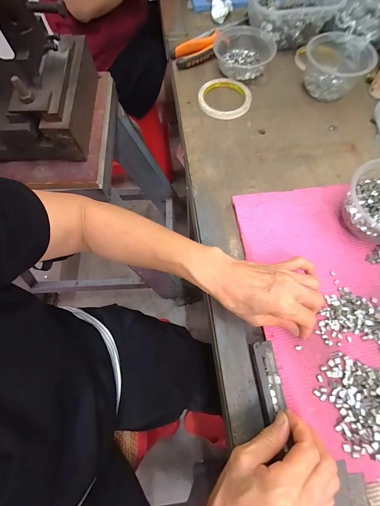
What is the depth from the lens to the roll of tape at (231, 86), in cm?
47.0
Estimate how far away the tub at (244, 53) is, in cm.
49.4
